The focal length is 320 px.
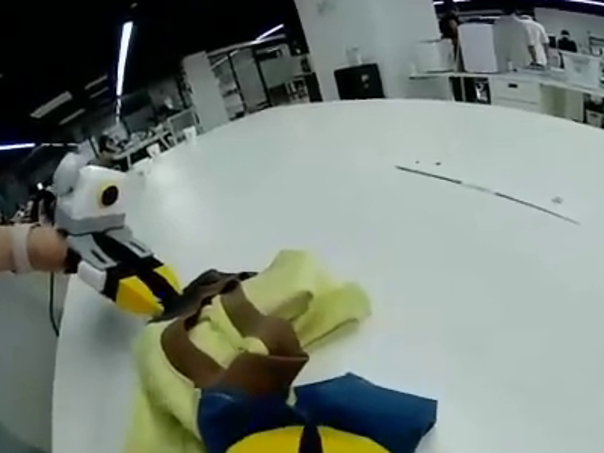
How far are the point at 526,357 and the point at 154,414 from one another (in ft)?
0.87

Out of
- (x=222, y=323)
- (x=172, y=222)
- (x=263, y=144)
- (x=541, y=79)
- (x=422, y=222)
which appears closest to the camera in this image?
(x=222, y=323)

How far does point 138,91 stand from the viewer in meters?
5.15

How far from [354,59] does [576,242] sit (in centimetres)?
286.8

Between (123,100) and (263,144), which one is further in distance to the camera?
(123,100)

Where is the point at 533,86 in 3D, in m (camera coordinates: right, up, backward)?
(1.481, 0.990, -1.534)

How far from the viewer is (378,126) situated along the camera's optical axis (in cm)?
77.5

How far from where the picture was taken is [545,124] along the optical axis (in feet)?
1.93

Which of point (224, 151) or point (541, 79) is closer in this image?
point (224, 151)

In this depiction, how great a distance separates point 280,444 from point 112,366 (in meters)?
0.26

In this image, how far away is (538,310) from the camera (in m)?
0.19

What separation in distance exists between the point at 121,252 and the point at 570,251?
17.78 inches

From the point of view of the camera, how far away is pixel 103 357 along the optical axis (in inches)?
10.58

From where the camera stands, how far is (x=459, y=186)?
1.266ft

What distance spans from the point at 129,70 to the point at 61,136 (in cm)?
181.7

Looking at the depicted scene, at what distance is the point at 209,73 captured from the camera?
18.376 ft

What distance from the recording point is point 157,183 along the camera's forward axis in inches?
36.07

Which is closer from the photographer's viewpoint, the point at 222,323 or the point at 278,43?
the point at 222,323

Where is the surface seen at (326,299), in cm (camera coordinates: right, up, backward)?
(1.9, -5.5, -23.4)

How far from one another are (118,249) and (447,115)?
0.81 m

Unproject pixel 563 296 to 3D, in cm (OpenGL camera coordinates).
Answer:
(20.9, -4.6, -18.6)

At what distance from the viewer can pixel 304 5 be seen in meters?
2.80

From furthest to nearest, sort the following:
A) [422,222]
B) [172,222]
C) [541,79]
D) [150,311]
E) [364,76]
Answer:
[364,76] → [541,79] → [172,222] → [422,222] → [150,311]
